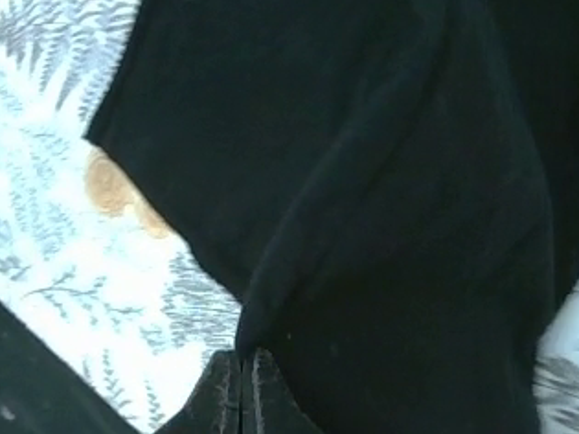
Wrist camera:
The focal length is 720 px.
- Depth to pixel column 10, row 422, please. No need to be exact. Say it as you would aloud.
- eighteen inches
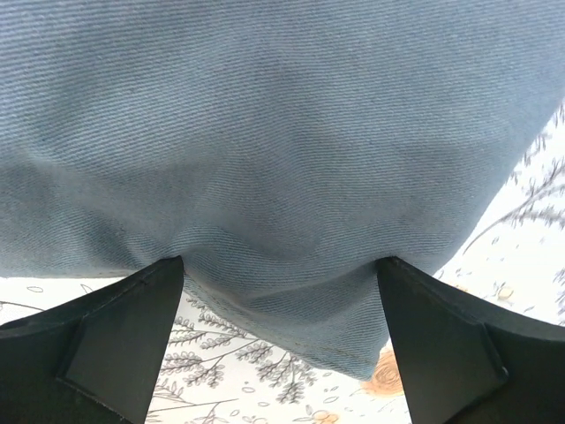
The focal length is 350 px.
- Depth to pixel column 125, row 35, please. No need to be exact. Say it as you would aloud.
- four inches
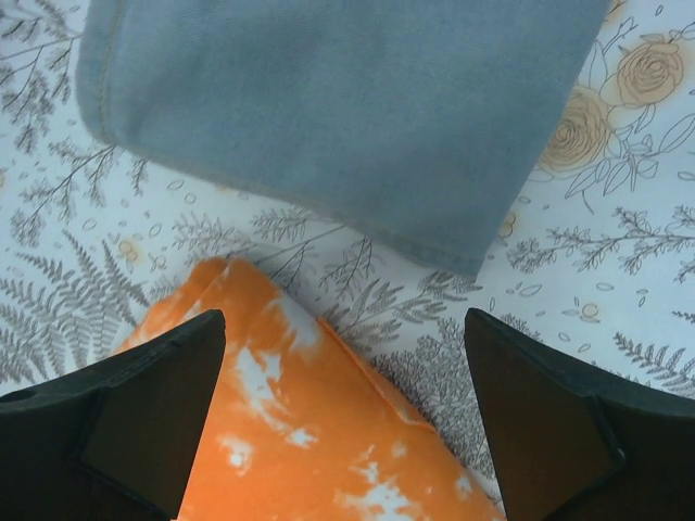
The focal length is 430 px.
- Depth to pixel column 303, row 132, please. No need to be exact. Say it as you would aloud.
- seven inches
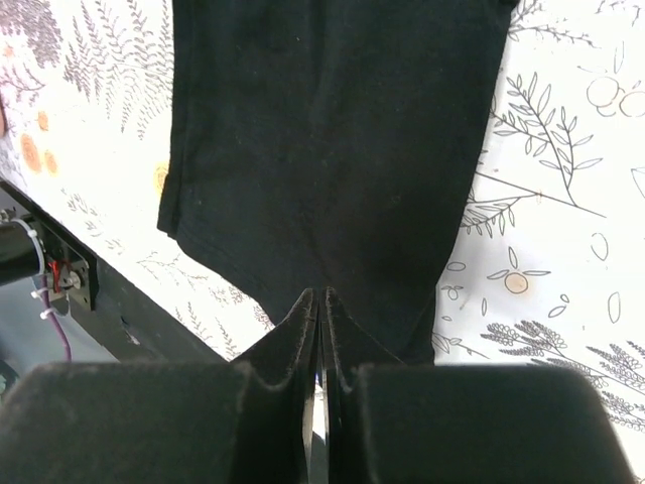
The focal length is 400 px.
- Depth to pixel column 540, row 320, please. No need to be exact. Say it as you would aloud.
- seven inches
